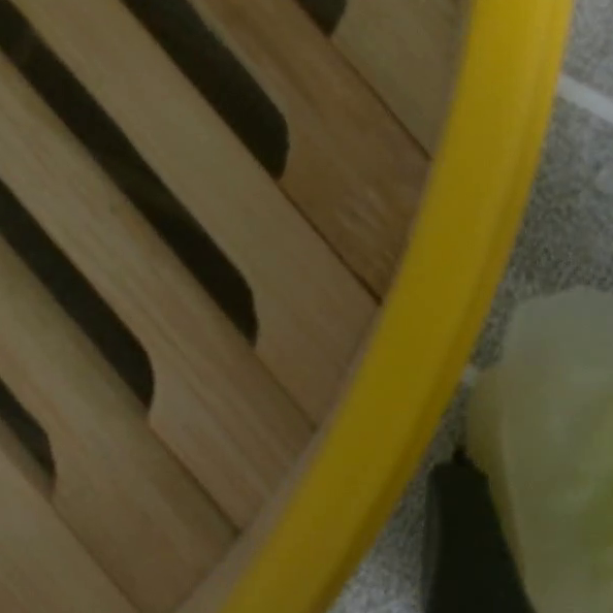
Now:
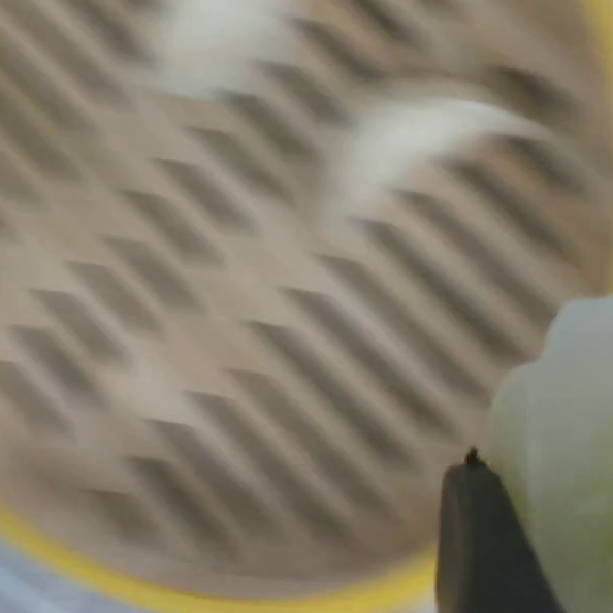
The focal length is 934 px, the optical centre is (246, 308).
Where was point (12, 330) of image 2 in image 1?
out of view
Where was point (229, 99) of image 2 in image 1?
out of view
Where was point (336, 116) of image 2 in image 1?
out of view
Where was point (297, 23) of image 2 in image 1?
out of view
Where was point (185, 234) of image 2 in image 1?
out of view
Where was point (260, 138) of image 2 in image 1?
out of view
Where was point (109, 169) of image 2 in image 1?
out of view
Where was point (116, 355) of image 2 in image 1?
out of view
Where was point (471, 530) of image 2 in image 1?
on the gripper
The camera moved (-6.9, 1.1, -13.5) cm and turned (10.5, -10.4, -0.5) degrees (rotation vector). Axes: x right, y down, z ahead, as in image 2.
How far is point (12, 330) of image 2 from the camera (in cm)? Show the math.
In image 1: out of view, so can't triangulate
Estimated depth ~ 27.9 cm
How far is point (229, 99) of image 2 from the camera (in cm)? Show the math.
In image 1: out of view, so can't triangulate
Estimated depth ~ 27.0 cm
